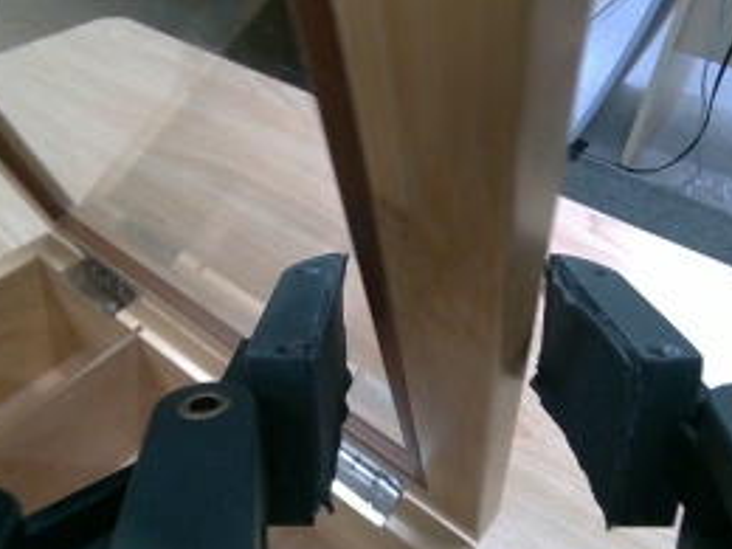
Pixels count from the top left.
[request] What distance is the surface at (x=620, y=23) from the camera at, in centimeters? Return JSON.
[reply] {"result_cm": 226.3}
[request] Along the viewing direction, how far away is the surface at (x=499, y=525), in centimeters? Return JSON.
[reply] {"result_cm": 26.5}
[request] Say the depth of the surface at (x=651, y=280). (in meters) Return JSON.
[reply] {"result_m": 0.374}
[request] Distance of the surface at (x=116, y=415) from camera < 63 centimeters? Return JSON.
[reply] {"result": true}
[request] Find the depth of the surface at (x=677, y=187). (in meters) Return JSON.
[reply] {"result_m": 1.556}
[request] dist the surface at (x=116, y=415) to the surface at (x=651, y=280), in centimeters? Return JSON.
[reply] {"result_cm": 30.9}
